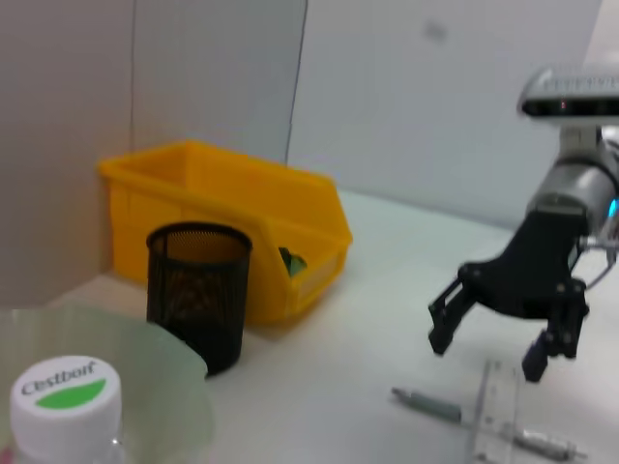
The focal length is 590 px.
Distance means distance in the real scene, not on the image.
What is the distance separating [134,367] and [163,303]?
5.5 cm

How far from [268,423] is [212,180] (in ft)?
1.03

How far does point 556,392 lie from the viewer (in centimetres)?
51.8

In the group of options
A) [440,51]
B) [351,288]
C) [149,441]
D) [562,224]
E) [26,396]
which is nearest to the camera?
[26,396]

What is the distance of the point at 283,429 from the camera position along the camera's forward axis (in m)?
0.43

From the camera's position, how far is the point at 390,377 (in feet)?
1.66

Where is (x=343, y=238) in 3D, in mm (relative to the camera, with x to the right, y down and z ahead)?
(43, 5, 618)

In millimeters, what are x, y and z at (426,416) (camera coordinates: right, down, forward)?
(96, 144, 466)

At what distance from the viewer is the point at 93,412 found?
0.578 ft

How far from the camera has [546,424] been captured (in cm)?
47.5

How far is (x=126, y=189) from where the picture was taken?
56.0 centimetres

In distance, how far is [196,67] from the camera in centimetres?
66.6

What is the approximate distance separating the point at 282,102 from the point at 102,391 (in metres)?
0.77

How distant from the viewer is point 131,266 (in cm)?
59.9

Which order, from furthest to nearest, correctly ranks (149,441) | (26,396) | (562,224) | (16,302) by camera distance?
(16,302) → (562,224) → (149,441) → (26,396)

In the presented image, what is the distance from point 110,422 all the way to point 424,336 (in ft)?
1.42

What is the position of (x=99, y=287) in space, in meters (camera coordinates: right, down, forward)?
(-0.200, 0.053, 0.582)

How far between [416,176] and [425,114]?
98 millimetres

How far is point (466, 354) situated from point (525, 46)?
0.48 m

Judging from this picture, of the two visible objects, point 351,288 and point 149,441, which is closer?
point 149,441

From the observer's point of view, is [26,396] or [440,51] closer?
[26,396]

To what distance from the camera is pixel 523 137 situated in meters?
0.86

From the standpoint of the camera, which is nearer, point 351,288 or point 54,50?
point 54,50
